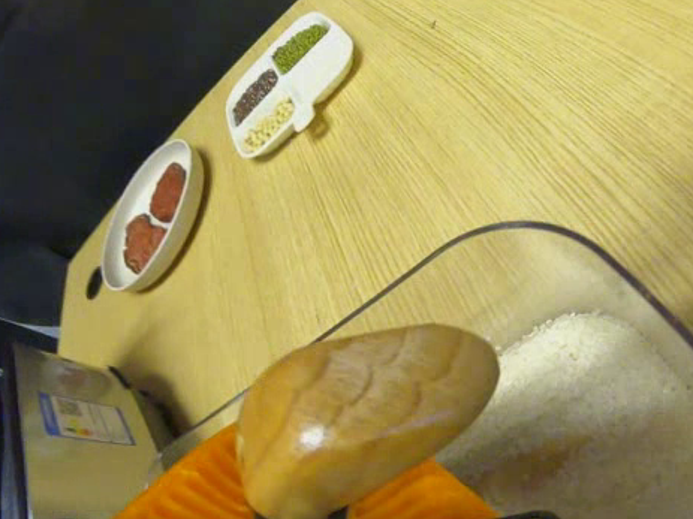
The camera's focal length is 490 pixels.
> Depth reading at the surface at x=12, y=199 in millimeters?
about 748 millimeters
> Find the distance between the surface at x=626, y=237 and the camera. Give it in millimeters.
about 208 millimeters
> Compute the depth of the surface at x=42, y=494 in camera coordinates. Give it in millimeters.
about 202 millimeters
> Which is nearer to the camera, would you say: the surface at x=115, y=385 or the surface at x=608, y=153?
the surface at x=608, y=153
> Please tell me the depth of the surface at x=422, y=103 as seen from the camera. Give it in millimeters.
about 343 millimeters
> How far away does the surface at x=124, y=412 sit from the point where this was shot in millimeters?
about 325 millimeters
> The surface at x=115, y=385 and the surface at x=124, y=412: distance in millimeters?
about 40 millimeters
